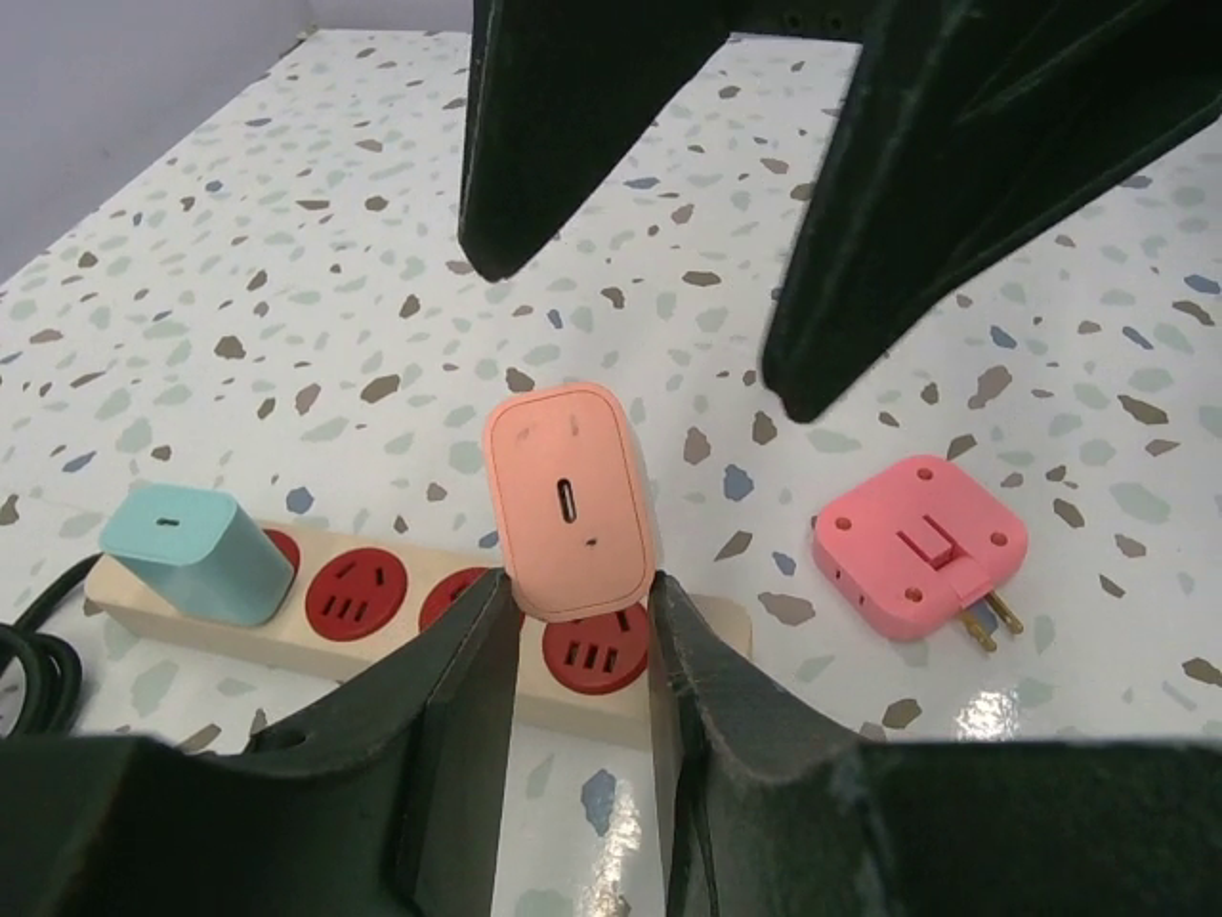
Would a ruler show the pink square adapter at column 921, row 545 as wider than 90mm?
Answer: No
Is the salmon-pink plug at column 569, row 501 nearer to the camera than the teal plug at column 191, row 554, or the other way round?
Answer: The salmon-pink plug
Compute the depth of the pink square adapter at column 921, row 545 in camera coordinates.
Answer: 265mm
I'm wondering how far the teal plug at column 191, row 554 is from the cream power strip at column 205, row 629.
Answer: 54mm
